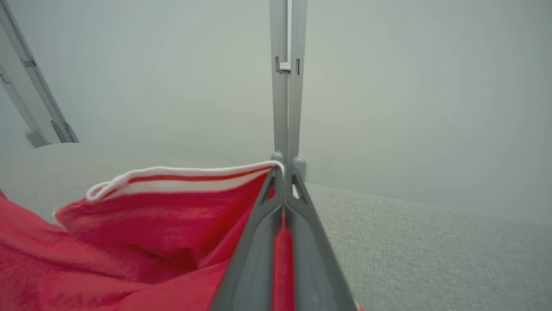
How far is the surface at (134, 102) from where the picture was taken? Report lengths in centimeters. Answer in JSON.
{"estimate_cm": 72.5}
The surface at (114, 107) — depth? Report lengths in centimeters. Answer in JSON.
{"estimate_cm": 77.0}
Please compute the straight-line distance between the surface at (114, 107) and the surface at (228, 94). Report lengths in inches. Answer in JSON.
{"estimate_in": 19.5}
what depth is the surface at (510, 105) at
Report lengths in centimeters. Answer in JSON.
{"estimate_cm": 39.2}
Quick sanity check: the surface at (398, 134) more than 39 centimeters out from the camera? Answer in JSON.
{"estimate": true}
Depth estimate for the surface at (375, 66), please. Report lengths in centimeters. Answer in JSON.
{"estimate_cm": 43.8}
